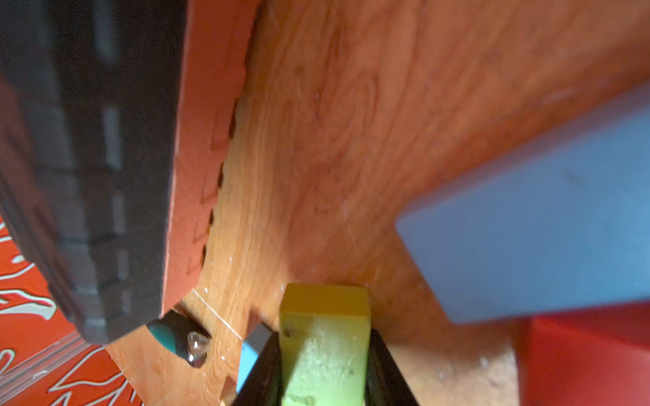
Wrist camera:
Of the spot at pixel (307, 202) and the spot at pixel (574, 405), is the latter farther from the camera? Write 1 for yes and 0 for no. -> 0
Of the spot at pixel (185, 369) and the spot at pixel (555, 304), is the latter farther from the camera? Write 1 for yes and 0 for no. -> 0
Of the spot at pixel (134, 302) and the spot at pixel (180, 164), is the latter farther from the camera? Write 1 for yes and 0 for no. -> 0
